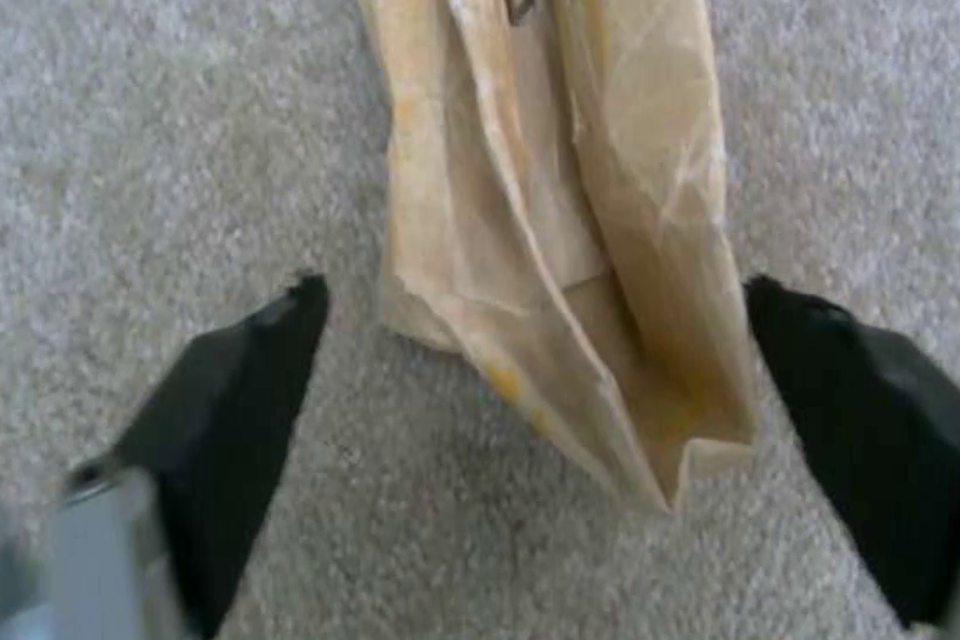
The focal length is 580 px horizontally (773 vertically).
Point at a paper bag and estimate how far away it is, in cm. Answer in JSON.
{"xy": [533, 11], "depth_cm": 14.3}
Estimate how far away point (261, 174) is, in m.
0.152
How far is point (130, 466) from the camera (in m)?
0.071
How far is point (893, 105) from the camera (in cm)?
19.0
